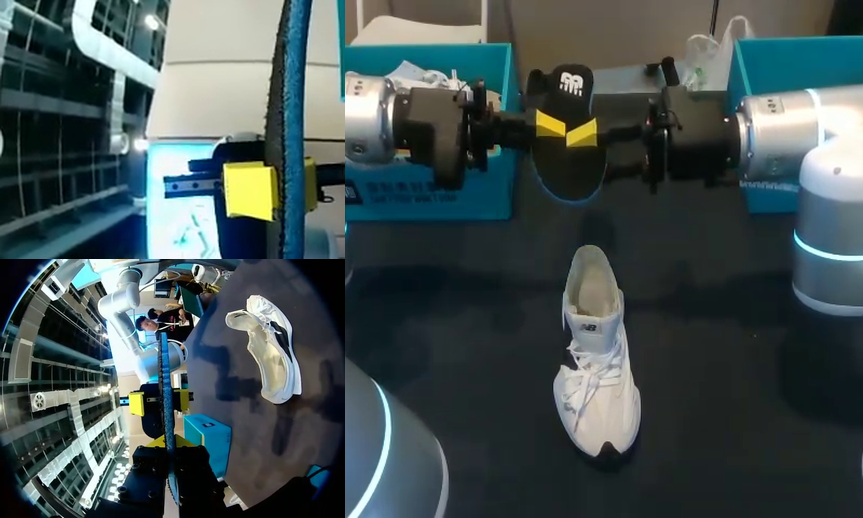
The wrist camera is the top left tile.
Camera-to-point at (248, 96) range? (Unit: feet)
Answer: 6.4
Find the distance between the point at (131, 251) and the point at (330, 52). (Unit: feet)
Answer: 19.6
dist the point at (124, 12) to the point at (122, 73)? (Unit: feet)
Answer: 4.4
